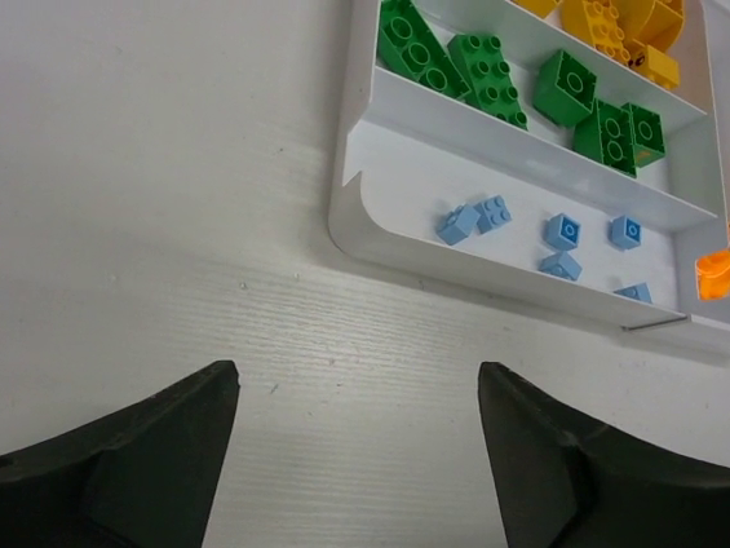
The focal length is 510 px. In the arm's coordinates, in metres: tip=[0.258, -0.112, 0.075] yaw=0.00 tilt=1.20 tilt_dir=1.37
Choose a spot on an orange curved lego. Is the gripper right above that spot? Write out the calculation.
Orange curved lego: pixel (719, 270)
Spot straight below the gripper: (291, 396)
Gap right in the image ~ 0.302 m
Gap up in the image ~ 0.100 m
Image right, in the arm's axes = (cos(yaw), sin(yaw)) = (cos(0.00), sin(0.00)) = (1.000, 0.000)
Image up, in the arm's axes = (-sin(yaw), cos(yaw)) = (0.000, 1.000)
Move = gap right * image right + gap up * image up = 0.302 * (1.000, 0.000) + 0.100 * (0.000, 1.000) = (0.302, 0.100) m
Goal = tip + move = (0.258, -0.112) + (0.302, 0.100) = (0.560, -0.012) m
Distance to move = sqrt(0.302**2 + 0.100**2) = 0.318 m
Lined up (within 0.02 m)? 0.318 >= 0.02, so no
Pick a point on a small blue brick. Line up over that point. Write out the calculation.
Small blue brick: pixel (560, 264)
Spot straight below the gripper: (291, 396)
Gap right in the image ~ 0.142 m
Gap up in the image ~ 0.076 m
Image right, in the arm's axes = (cos(yaw), sin(yaw)) = (cos(0.00), sin(0.00)) = (1.000, 0.000)
Image up, in the arm's axes = (-sin(yaw), cos(yaw)) = (0.000, 1.000)
Move = gap right * image right + gap up * image up = 0.142 * (1.000, 0.000) + 0.076 * (0.000, 1.000) = (0.142, 0.076) m
Goal = tip + move = (0.258, -0.112) + (0.142, 0.076) = (0.400, -0.036) m
Distance to move = sqrt(0.142**2 + 0.076**2) = 0.161 m
Lined up before moving (within 0.02 m)? 0.161 >= 0.02, so no
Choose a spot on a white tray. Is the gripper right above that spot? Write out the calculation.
White tray: pixel (420, 154)
Spot straight below the gripper: (291, 396)
Gap right in the image ~ 0.062 m
Gap up in the image ~ 0.129 m
Image right, in the arm's axes = (cos(yaw), sin(yaw)) = (cos(0.00), sin(0.00)) = (1.000, 0.000)
Image up, in the arm's axes = (-sin(yaw), cos(yaw)) = (0.000, 1.000)
Move = gap right * image right + gap up * image up = 0.062 * (1.000, 0.000) + 0.129 * (0.000, 1.000) = (0.062, 0.129) m
Goal = tip + move = (0.258, -0.112) + (0.062, 0.129) = (0.320, 0.017) m
Distance to move = sqrt(0.062**2 + 0.129**2) = 0.143 m
Lined up (within 0.02 m)? 0.143 >= 0.02, so no
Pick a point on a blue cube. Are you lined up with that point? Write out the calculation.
Blue cube: pixel (560, 231)
Spot straight below the gripper: (291, 396)
Gap right in the image ~ 0.148 m
Gap up in the image ~ 0.098 m
Image right, in the arm's axes = (cos(yaw), sin(yaw)) = (cos(0.00), sin(0.00)) = (1.000, 0.000)
Image up, in the arm's axes = (-sin(yaw), cos(yaw)) = (0.000, 1.000)
Move = gap right * image right + gap up * image up = 0.148 * (1.000, 0.000) + 0.098 * (0.000, 1.000) = (0.148, 0.098) m
Goal = tip + move = (0.258, -0.112) + (0.148, 0.098) = (0.406, -0.014) m
Distance to move = sqrt(0.148**2 + 0.098**2) = 0.178 m
Lined up (within 0.02 m)? 0.178 >= 0.02, so no
